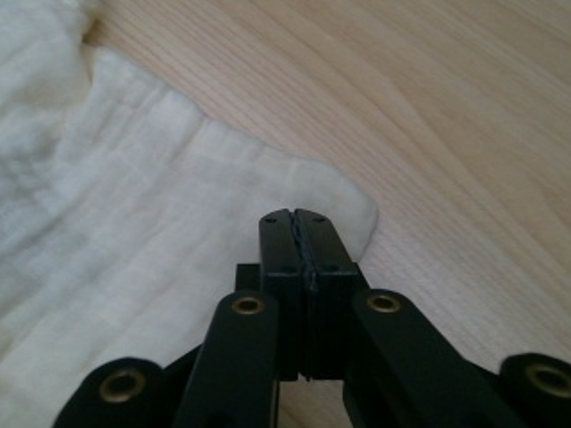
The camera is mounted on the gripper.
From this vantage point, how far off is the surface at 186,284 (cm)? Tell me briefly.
The range from the camera to the surface at 186,284 is 11.1 cm.
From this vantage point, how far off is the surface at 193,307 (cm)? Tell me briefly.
The range from the camera to the surface at 193,307 is 10.8 cm.
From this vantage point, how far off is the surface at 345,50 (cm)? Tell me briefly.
The range from the camera to the surface at 345,50 is 15.1 cm.
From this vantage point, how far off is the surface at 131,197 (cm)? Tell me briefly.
The range from the camera to the surface at 131,197 is 12.0 cm.
